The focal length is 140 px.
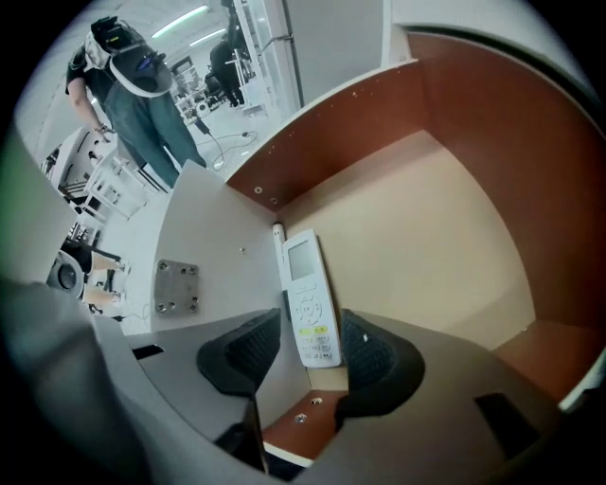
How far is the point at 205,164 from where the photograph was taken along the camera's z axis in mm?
1169

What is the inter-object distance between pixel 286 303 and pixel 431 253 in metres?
0.159

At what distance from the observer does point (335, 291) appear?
14.7cm

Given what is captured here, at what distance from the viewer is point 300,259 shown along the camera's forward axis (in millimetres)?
163

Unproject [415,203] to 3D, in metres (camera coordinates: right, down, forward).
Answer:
(0.106, -0.039, 0.125)

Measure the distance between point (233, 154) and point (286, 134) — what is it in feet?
4.642

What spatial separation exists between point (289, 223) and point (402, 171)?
0.521 feet

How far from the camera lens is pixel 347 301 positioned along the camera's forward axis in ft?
0.455

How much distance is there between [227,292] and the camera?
10.8cm

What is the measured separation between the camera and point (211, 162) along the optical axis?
1158mm

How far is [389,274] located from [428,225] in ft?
0.198

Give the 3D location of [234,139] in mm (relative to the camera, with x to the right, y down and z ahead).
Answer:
(-819, -1097, 1249)

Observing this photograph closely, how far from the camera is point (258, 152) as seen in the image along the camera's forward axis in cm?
13.3

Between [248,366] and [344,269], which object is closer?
[248,366]

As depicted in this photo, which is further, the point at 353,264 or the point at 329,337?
the point at 353,264

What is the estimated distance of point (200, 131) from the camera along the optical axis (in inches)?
63.35

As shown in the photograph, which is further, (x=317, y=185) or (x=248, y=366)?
(x=317, y=185)

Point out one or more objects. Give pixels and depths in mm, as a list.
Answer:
- slim white plastic remote control [306,285]: 147 mm
